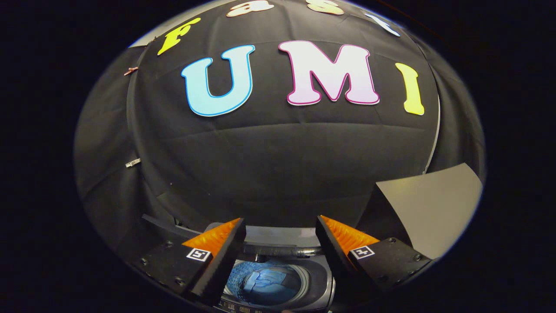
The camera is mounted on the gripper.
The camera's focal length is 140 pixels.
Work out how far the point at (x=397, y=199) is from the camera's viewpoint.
~13.7 centimetres

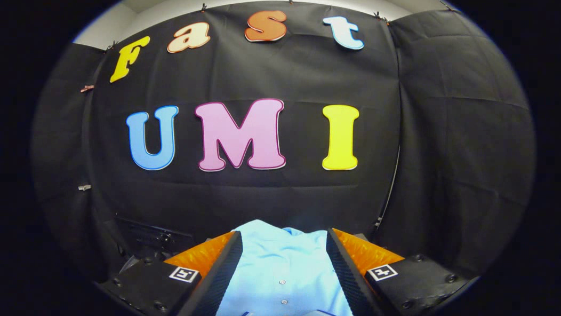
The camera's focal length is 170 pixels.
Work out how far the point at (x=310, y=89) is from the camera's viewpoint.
~63.5 centimetres

